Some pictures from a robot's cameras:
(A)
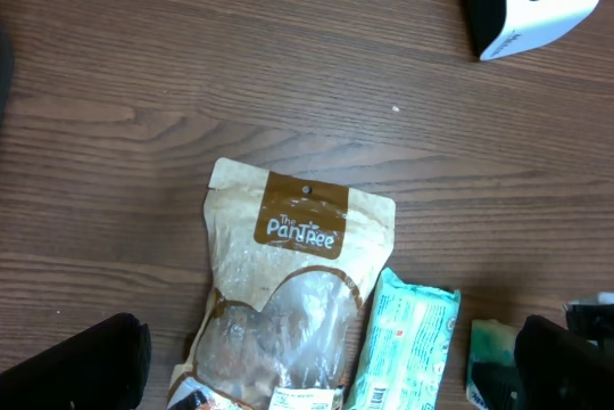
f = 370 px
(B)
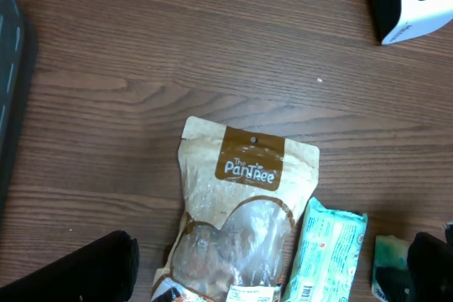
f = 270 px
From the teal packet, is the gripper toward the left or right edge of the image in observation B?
Left
